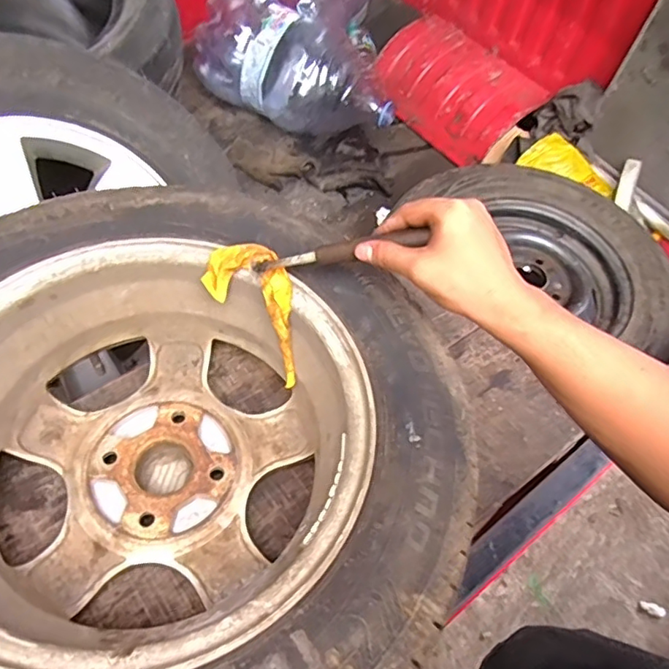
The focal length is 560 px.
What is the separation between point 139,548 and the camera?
0.478m

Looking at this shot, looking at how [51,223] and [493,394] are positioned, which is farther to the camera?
[493,394]

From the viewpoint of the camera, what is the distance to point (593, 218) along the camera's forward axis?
1056mm

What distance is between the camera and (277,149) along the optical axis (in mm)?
1282

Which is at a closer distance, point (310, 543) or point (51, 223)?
point (310, 543)

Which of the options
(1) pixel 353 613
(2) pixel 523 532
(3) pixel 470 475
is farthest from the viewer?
(2) pixel 523 532

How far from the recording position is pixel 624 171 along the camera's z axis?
3.822ft

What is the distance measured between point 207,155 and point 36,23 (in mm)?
425

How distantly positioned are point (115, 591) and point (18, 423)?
176 mm

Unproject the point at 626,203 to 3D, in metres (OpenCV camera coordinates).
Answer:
(0.618, -0.278, 1.183)

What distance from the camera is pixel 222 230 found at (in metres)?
0.536

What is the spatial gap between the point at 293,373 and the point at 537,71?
1.180 m

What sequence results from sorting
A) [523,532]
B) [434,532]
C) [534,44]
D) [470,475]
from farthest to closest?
[534,44]
[523,532]
[470,475]
[434,532]

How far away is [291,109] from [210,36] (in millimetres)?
231

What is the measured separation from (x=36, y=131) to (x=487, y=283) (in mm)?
558

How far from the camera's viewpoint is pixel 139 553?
0.477 metres

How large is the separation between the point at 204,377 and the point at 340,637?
320 mm

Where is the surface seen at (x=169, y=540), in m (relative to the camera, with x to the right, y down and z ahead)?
(-0.143, 0.177, 0.482)

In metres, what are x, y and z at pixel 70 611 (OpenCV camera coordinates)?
(-0.212, 0.223, 0.449)

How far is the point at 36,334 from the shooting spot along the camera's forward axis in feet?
1.657

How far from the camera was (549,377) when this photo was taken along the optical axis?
1.329ft

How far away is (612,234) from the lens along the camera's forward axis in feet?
3.392

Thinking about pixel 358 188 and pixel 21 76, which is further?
pixel 358 188
